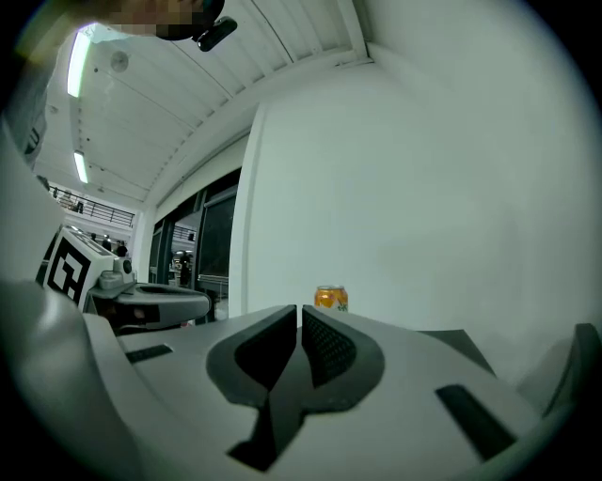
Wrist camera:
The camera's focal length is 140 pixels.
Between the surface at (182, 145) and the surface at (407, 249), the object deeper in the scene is the surface at (182, 145).
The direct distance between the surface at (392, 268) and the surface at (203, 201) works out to 175.9 centimeters.
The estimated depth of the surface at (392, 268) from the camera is 38.2 centimeters.
